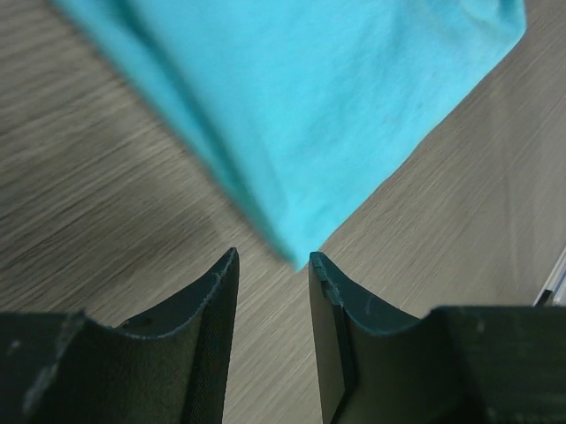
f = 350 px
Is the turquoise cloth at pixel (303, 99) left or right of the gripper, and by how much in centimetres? right 1.5 cm
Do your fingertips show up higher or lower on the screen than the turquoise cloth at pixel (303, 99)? lower
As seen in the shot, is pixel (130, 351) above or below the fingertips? below
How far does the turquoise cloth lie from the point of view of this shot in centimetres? around 18.6 cm
